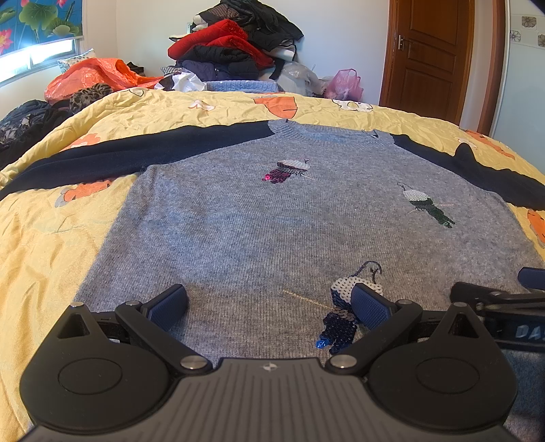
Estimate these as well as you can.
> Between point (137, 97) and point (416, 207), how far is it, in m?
0.636
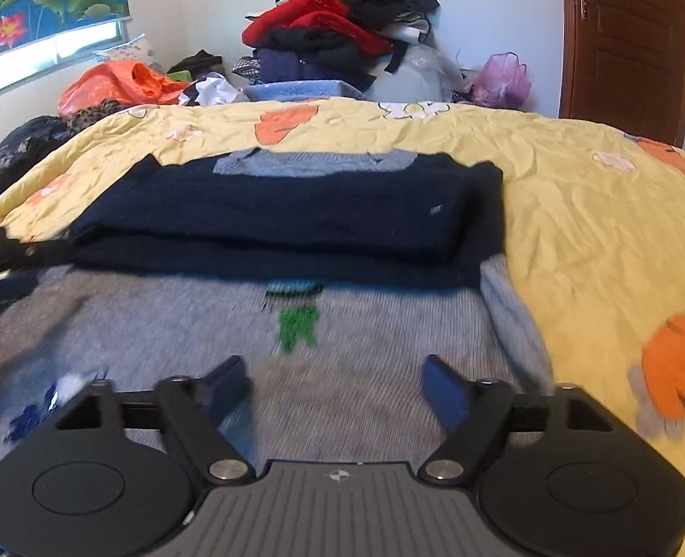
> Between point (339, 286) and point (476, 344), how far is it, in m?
0.081
